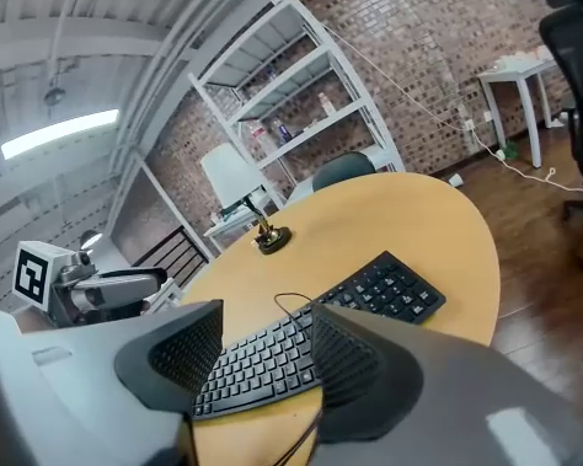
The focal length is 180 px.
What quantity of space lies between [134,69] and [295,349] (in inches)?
120.95

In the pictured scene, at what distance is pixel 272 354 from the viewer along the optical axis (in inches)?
10.81

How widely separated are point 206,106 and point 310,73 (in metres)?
1.398

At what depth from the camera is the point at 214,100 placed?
1.796 meters

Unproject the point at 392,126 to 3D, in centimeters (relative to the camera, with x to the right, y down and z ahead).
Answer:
(100.2, -99.7, 154.1)

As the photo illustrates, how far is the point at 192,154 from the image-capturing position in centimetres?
231.2

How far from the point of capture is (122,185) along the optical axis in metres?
2.990

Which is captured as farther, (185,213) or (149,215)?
(149,215)

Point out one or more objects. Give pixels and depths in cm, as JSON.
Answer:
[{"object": "keyboard", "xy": [376, 300], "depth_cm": 25.4}]

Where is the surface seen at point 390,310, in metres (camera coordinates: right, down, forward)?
(0.131, 0.103, 0.230)

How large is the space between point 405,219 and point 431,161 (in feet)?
5.968

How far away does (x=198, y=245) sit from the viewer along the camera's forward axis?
336.0 centimetres

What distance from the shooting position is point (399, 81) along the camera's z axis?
128.8 cm

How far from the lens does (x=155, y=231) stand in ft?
12.286

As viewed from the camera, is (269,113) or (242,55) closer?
(242,55)

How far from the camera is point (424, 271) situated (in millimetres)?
272

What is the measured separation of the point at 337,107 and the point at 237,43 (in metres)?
1.071

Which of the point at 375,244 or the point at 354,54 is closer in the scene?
the point at 375,244
